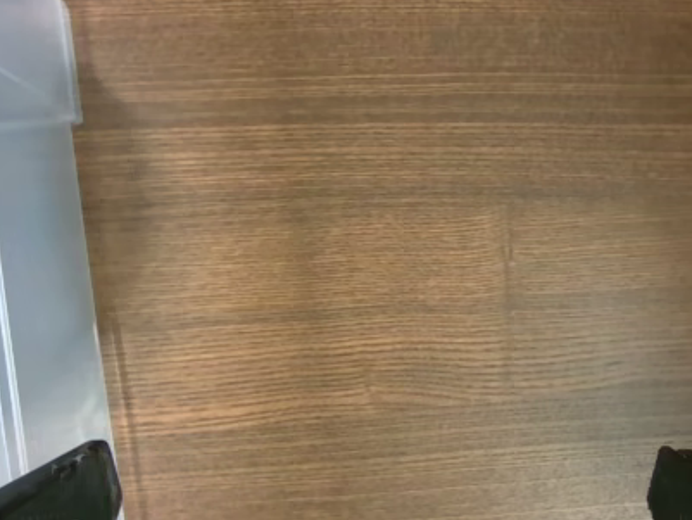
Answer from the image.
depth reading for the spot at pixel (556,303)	288 millimeters
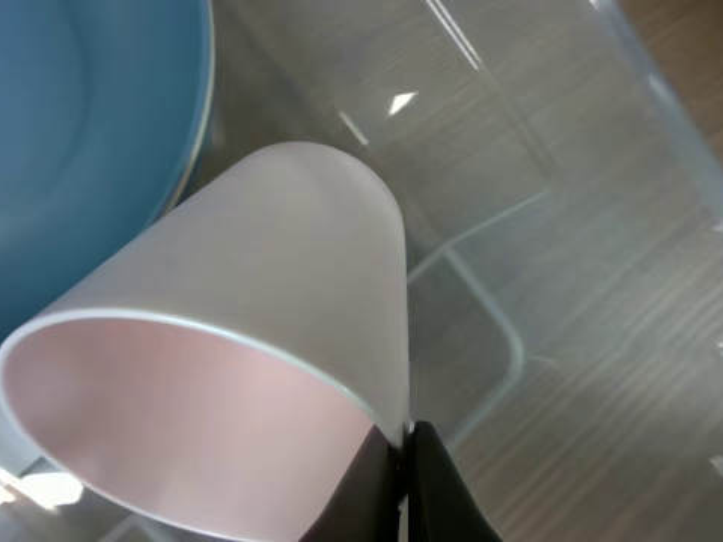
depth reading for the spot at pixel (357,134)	226 millimeters
